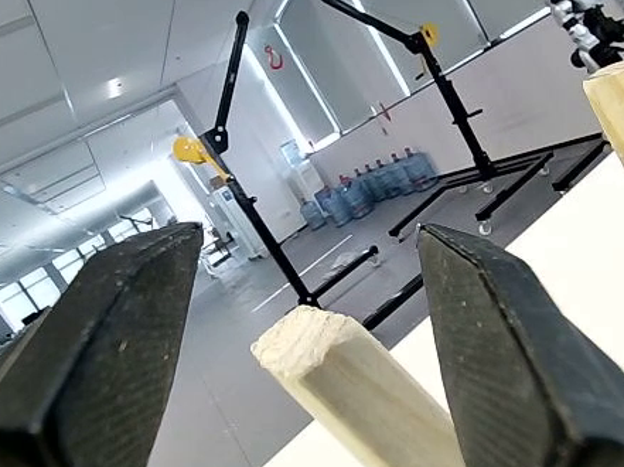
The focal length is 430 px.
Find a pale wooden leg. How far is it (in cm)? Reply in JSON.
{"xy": [320, 353], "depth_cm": 9.9}
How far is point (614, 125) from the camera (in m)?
0.196
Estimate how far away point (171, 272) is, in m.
0.081
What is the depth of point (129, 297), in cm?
6.6
